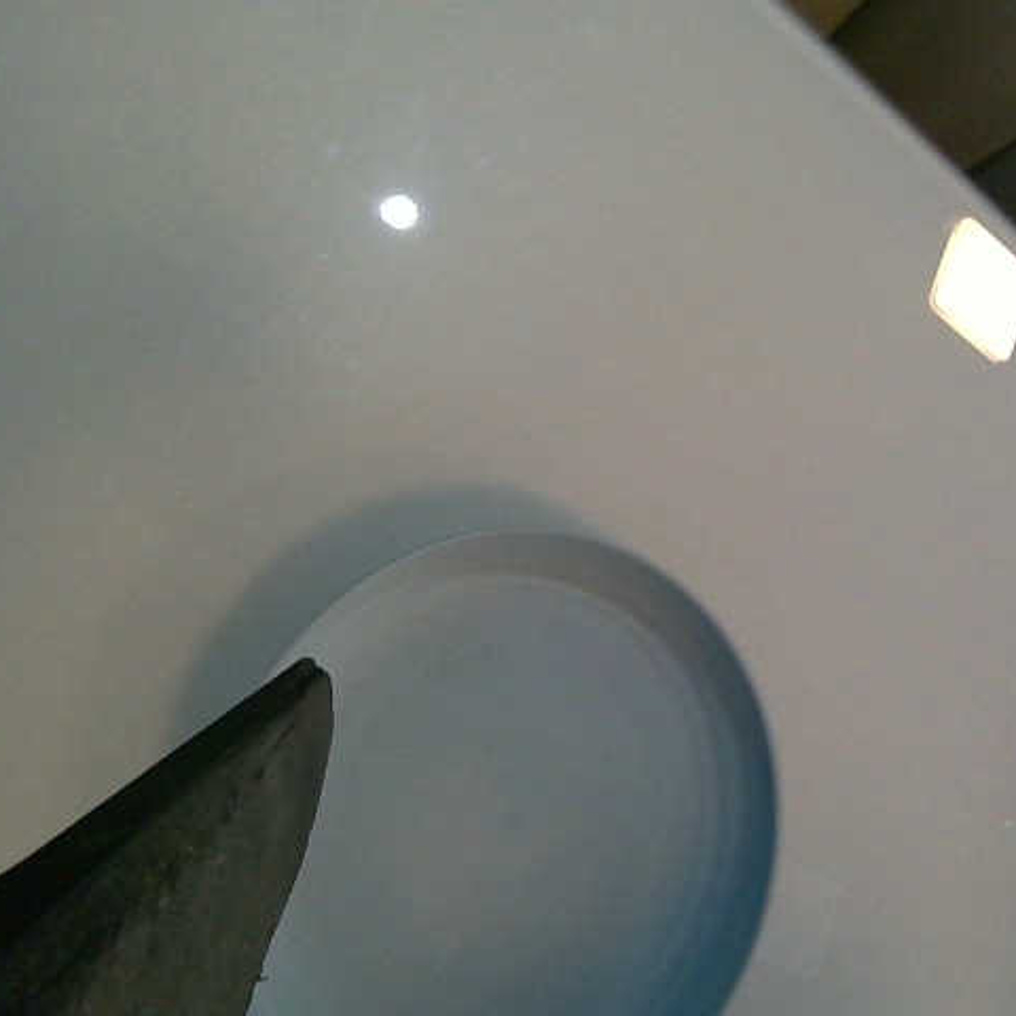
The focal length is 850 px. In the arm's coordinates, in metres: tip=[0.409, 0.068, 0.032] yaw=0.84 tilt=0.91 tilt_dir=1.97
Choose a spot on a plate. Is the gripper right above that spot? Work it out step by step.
Plate: pixel (737, 731)
Where the gripper would land: (308, 726)
Error right in the picture ≈ 0.150 m
Error up in the picture ≈ 0.003 m
Picture right, in the arm's axes = (cos(yaw), sin(yaw)) = (cos(0.84), sin(0.84)) = (0.667, 0.745)
Picture up, in the arm's axes = (-sin(yaw), cos(yaw)) = (-0.745, 0.667)
Move = error right × picture right + error up × picture up = 0.150 × (0.667, 0.745) + 0.003 × (-0.745, 0.667) = (0.098, 0.114) m
New position = tip + move = (0.409, 0.068) + (0.098, 0.114) = (0.507, 0.182) m
Distance to move = √(0.098² + 0.114²) = 0.150 m
Lined up (within 0.02 m)? 0.150 ≥ 0.02, so no
